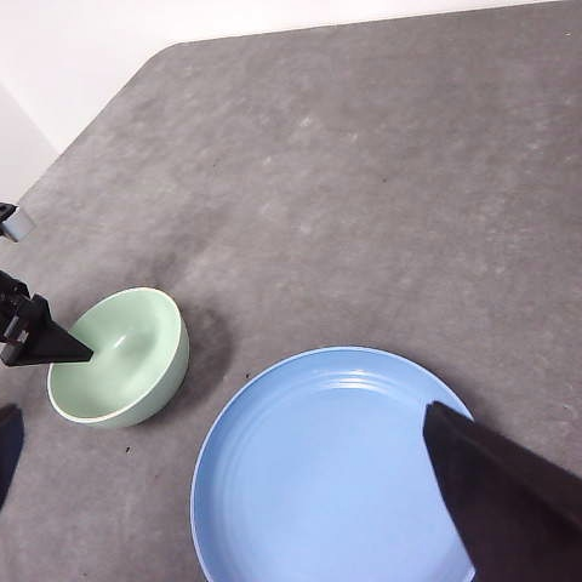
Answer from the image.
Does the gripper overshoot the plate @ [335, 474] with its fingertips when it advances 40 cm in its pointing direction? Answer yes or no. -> yes
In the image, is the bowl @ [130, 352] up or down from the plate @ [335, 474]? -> up
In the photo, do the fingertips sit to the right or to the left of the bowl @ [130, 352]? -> right
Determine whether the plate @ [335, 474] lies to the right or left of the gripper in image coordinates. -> right
